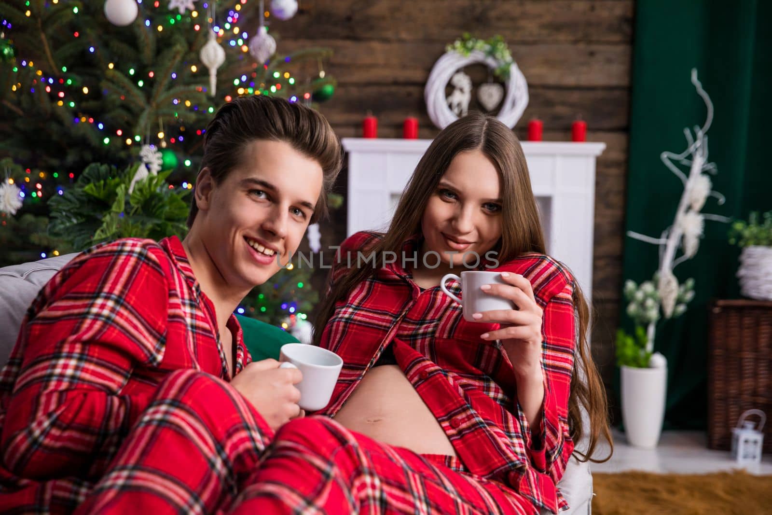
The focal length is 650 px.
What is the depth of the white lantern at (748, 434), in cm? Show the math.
Endpoints: (751, 408), (744, 465)
Actual size ≈ 29.3 cm
Apparent size = √((751 - 744)² + (465 - 408)²) = 57 px
Depth = focal length × actual size / apparent size = 650 × 29.3 / 57 = 334.1 cm
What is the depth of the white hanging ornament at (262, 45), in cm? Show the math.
Endpoints: (251, 55), (272, 36)
Actual size ≈ 12.7 cm
Apparent size = √((272 - 251)² + (55 - 36)²) = 28 px
Depth = focal length × actual size / apparent size = 650 × 12.7 / 28 = 294.8 cm
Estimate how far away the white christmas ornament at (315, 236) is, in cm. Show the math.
Endpoints: (312, 224), (316, 252)
Actual size ≈ 14.9 cm
Apparent size = √((316 - 312)² + (252 - 224)²) = 28 px
Depth = focal length × actual size / apparent size = 650 × 14.9 / 28 = 345.9 cm
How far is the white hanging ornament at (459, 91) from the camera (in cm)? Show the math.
Endpoints: (464, 72), (455, 115)
Actual size ≈ 26.4 cm
Apparent size = √((464 - 455)² + (115 - 72)²) = 44 px
Depth = focal length × actual size / apparent size = 650 × 26.4 / 44 = 390.0 cm
